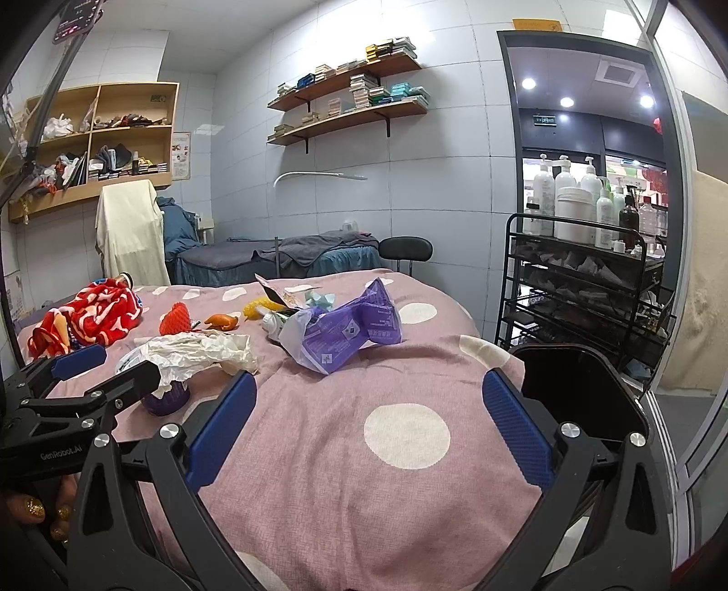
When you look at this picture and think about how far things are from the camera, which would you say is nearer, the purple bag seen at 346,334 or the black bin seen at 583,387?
the purple bag
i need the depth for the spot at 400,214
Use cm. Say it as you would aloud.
one hundred fifty-eight centimetres
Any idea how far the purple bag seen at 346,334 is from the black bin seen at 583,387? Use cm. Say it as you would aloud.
forty-six centimetres
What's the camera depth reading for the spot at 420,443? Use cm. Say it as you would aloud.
nineteen centimetres
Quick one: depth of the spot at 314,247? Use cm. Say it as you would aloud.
one hundred twenty-two centimetres
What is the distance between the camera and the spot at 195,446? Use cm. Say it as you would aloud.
six centimetres
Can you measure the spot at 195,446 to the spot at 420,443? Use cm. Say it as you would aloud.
seventeen centimetres
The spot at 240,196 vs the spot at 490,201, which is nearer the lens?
the spot at 490,201
